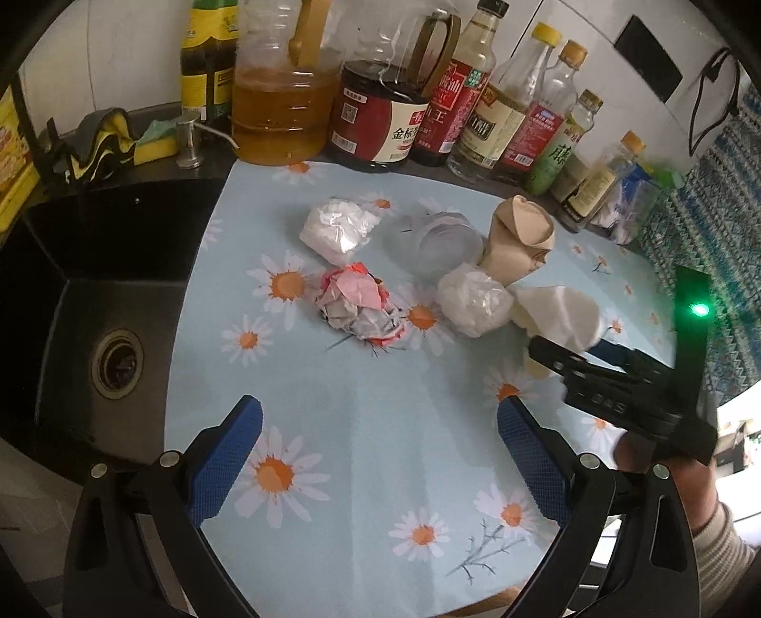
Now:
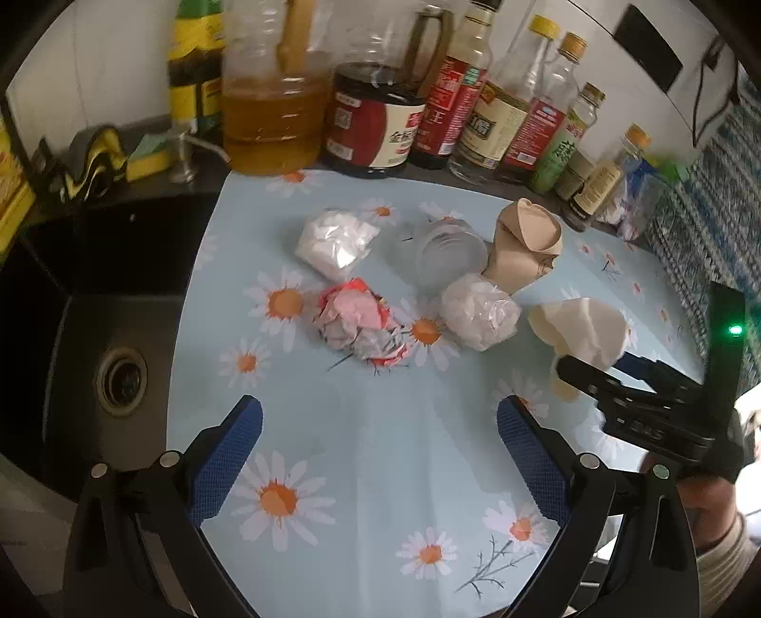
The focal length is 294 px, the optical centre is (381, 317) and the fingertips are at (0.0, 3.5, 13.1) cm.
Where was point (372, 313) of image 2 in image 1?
[373, 294]
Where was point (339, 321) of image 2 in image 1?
[341, 300]
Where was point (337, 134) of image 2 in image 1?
[342, 128]
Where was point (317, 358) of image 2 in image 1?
[317, 337]
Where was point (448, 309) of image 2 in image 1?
[444, 296]
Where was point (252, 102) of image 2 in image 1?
[263, 93]
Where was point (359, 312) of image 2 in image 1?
[361, 292]
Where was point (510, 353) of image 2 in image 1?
[502, 341]
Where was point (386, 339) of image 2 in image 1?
[385, 319]
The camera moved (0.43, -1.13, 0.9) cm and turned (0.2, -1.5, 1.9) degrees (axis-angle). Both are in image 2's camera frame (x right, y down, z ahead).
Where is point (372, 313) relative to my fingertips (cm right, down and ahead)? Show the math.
In image 1: (373, 294)
Lens distortion: small
Corrected for the turn = (373, 294) rotated by (-0.2, 1.5, -1.9) degrees = (380, 295)
Disparity in y = 295 - 313 = -18 px
Pixels from centre = 295 - 317 = -22 px
Depth = (focal length * move down - pixels from centre * move ahead) / disparity = (294 * (-1.13) - (-22) * 0.9) / (-18) = (-332.22 - (-19.8)) / (-18) = -312.42 / (-18) = 17.4 cm
Right of the camera = (x - centre x) * depth / focal length = (372 - 381) * 17.4 / 294 = -0.5 cm
Down from the camera = (y - centre y) * depth / focal length = (313 - 317) * 17.4 / 294 = -0.2 cm
From the fingertips = (right, down, depth) - fingertips = (-0.5, -0.2, 17.4) - (0.0, 3.5, 13.1) = (-0.5, -3.7, 4.3) cm
Between the fingers? no
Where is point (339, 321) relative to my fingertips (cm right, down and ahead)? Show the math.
In image 1: (341, 300)
Lens distortion: small
Corrected for the turn = (341, 300) rotated by (-0.2, 1.5, -1.9) degrees = (348, 302)
Disparity in y = 302 - 321 = -19 px
Pixels from centre = 302 - 317 = -15 px
Depth = (focal length * move down - pixels from centre * move ahead) / disparity = (294 * (-1.13) - (-15) * 0.9) / (-19) = (-332.22 - (-13.5)) / (-19) = -318.72 / (-19) = 16.8 cm
Right of the camera = (x - centre x) * depth / focal length = (339 - 381) * 16.8 / 294 = -2.4 cm
Down from the camera = (y - centre y) * depth / focal length = (321 - 317) * 16.8 / 294 = 0.2 cm
From the fingertips = (right, down, depth) - fingertips = (-2.4, 0.2, 16.8) - (0.0, 3.5, 13.1) = (-2.4, -3.3, 3.7) cm
Between the fingers? no
